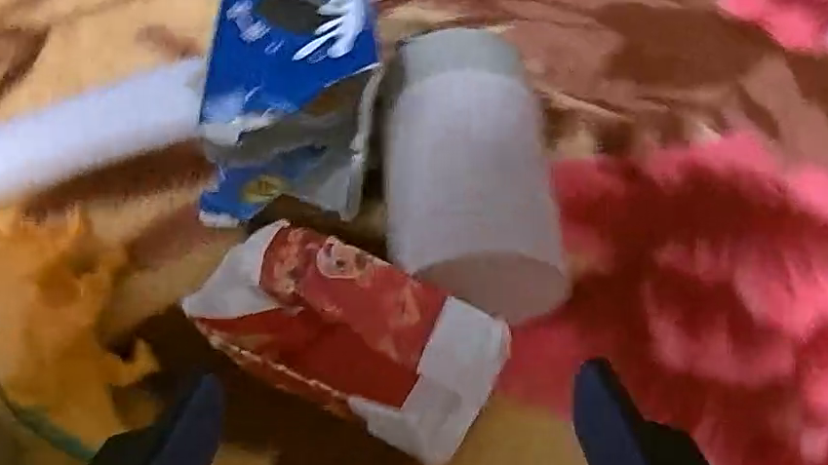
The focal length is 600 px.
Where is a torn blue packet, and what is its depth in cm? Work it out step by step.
Position in the image: (284, 85)
Edge pixels: (202, 94), (375, 94)
Span in the image = 375 - 202 = 173 px
True span ~ 4.6 cm
Distance from the camera = focal length * true span / span in the image = 600 * 4.6 / 173 = 16.0 cm
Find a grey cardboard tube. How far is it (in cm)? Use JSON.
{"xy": [471, 183], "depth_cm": 14.6}
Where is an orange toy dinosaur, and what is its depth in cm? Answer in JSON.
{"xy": [72, 316], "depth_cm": 13.9}
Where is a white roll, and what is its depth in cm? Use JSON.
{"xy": [62, 138], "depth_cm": 18.7}
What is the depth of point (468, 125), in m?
0.154
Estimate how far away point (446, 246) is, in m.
0.141
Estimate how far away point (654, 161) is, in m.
0.206
